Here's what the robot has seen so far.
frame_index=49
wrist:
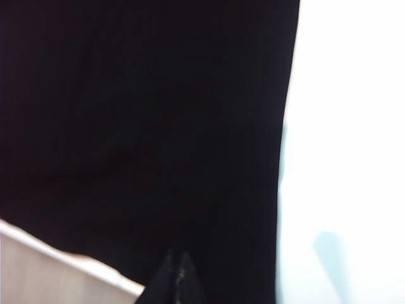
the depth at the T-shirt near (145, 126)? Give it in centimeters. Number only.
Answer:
22.1
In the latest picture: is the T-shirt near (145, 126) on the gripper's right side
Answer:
no
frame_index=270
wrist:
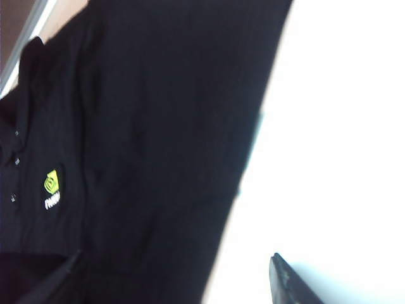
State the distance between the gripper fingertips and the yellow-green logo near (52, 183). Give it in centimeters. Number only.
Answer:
22.5
